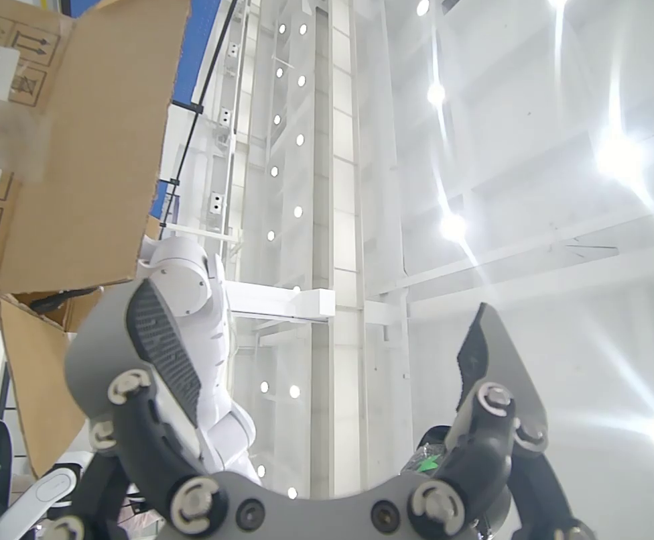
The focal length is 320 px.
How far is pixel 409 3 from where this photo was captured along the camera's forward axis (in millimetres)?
4864

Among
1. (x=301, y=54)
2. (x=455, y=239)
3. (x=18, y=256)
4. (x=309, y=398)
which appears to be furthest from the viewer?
(x=301, y=54)

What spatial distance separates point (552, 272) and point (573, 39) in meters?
2.32

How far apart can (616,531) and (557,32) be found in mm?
4715

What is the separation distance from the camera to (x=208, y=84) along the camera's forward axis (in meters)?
2.73

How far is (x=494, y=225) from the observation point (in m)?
3.61

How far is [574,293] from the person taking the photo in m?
2.95

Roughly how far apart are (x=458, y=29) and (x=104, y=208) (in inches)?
211.35

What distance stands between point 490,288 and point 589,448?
1.73m

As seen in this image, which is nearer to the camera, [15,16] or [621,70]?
[15,16]

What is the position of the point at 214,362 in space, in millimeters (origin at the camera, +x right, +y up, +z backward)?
(-155, -127, -427)

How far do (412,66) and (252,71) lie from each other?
363.6 centimetres

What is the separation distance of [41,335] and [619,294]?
12.067ft

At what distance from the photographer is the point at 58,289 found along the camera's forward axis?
17.6cm

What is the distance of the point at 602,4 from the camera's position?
9.368 ft

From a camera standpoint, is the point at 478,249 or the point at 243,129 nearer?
the point at 478,249

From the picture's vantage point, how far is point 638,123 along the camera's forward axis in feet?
8.68

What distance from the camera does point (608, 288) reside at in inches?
108.32

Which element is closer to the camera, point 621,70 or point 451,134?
point 621,70

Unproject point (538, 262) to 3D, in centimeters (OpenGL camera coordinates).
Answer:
(213.6, 7.4, -325.5)

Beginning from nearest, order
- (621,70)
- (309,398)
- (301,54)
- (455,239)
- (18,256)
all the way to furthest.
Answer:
(18,256)
(621,70)
(455,239)
(309,398)
(301,54)

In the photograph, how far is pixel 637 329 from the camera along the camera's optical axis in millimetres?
2544

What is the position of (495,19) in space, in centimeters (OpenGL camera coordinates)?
(197.2, 295.1, -377.2)
